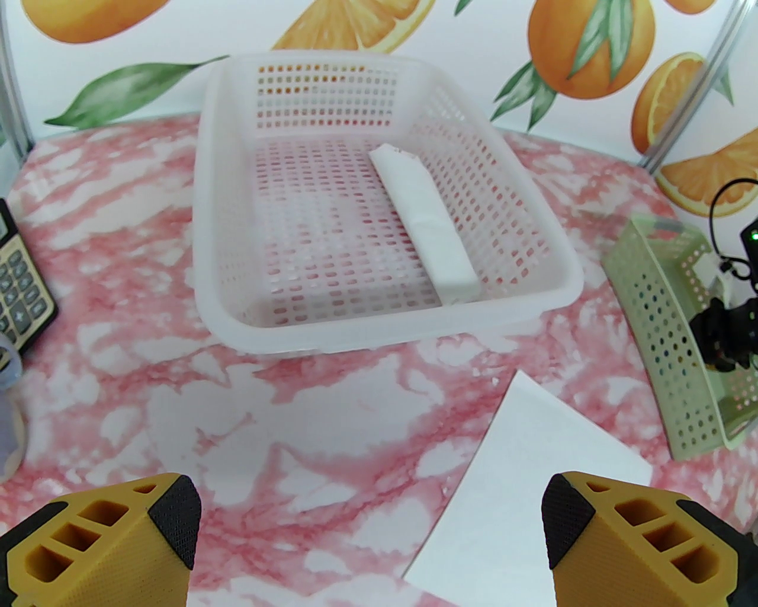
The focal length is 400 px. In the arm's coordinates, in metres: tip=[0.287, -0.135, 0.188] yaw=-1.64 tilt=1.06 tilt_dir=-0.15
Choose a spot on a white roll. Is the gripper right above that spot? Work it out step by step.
White roll: pixel (409, 184)
Going straight down, the gripper lands at: (308, 517)
Offset right in the picture ≈ 0.082 m
Offset up in the picture ≈ 0.298 m
Picture right, in the arm's axes = (cos(yaw), sin(yaw)) = (cos(-1.64), sin(-1.64)) = (-0.069, -0.998)
Picture up, in the arm's axes = (-sin(yaw), cos(yaw)) = (0.998, -0.069)
Move = offset right · picture right + offset up · picture up = 0.082 · (-0.069, -0.998) + 0.298 · (0.998, -0.069) = (0.292, -0.102) m
Target = tip + move = (0.287, -0.135) + (0.292, -0.102) = (0.579, -0.237) m
Length of the move = √(0.292² + (-0.102)²) = 0.309 m
Lined up (within 0.02 m)? 0.309 ≥ 0.02, so no
